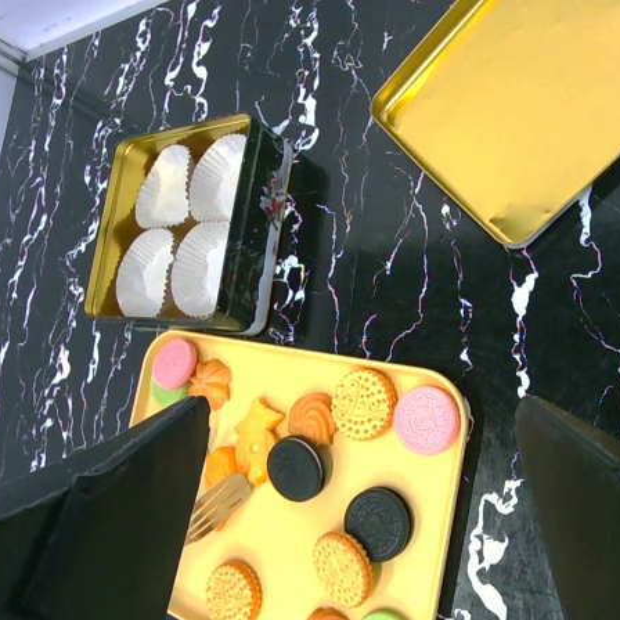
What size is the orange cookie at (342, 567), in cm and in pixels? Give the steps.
Real size ~ 4.6 cm
Opposite edges: (326, 535), (360, 603)
Size in the image = sqrt((360 - 326)**2 + (603 - 535)**2) = 76 px
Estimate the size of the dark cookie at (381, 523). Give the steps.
Real size ~ 4.4 cm
Opposite edges: (357, 496), (403, 547)
Size in the image = sqrt((403 - 357)**2 + (547 - 496)**2) = 69 px
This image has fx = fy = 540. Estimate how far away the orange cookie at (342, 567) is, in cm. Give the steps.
Depth = focal length * real size / size in the image = 540 * 4.6 / 76 = 32.7 cm
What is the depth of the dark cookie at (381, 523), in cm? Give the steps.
Depth = focal length * real size / size in the image = 540 * 4.4 / 69 = 34.4 cm
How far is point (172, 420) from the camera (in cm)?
12.4
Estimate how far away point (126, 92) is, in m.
0.603
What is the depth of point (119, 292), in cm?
49.7
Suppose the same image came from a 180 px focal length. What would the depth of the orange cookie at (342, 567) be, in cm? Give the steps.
Depth = focal length * real size / size in the image = 180 * 4.6 / 76 = 10.9 cm
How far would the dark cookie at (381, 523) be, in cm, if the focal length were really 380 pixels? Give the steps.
Depth = focal length * real size / size in the image = 380 * 4.4 / 69 = 24.2 cm
